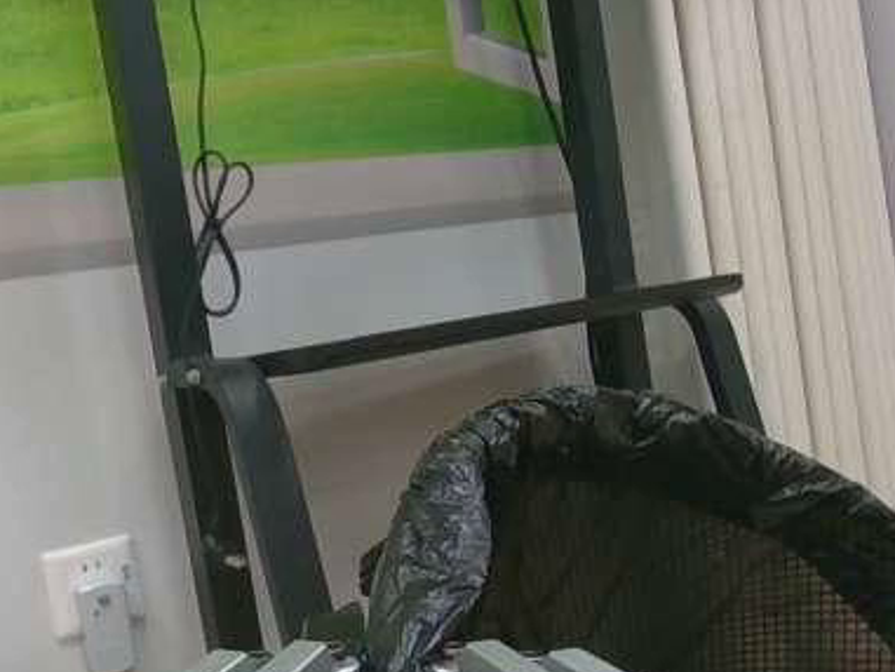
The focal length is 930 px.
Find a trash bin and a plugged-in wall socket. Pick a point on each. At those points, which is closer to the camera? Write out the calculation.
Trash bin: pixel (642, 529), depth ≈ 28.6 cm
Plugged-in wall socket: pixel (92, 588), depth ≈ 86.5 cm
Compare the depths: 28.6 < 86.5
Closer: trash bin
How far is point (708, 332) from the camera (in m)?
0.929
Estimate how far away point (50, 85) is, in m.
0.869
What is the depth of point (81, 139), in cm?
88.2
